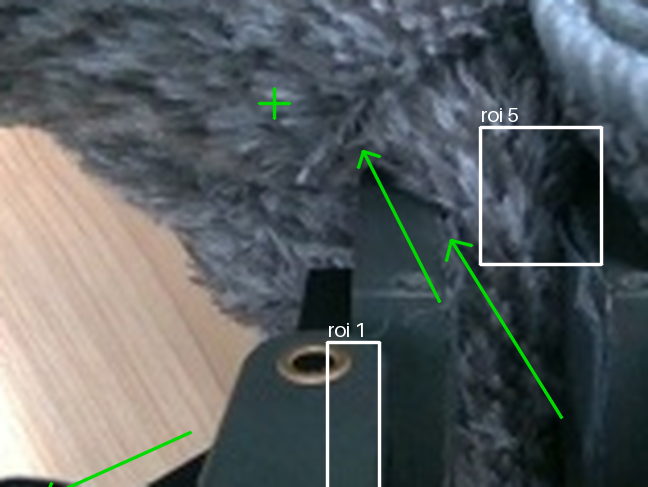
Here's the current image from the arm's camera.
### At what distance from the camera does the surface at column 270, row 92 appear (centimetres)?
9.3

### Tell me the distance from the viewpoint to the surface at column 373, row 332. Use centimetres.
7.8

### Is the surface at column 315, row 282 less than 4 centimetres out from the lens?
nope

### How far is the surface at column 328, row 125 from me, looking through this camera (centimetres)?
9.5

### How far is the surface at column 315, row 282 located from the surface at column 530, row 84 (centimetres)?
2.9

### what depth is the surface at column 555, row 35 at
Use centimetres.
8.2

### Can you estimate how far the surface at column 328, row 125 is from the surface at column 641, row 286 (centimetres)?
3.7

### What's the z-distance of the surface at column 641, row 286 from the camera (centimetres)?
7.6

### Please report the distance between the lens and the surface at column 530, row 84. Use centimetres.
8.8

